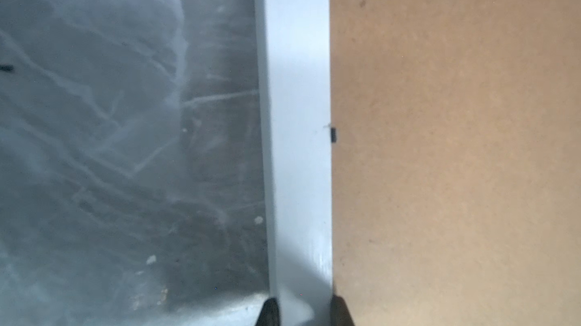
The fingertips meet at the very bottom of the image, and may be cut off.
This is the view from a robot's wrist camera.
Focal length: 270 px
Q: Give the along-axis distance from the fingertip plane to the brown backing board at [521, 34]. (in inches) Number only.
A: 1.5
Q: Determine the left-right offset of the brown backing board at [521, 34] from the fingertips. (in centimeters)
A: 7.4 right
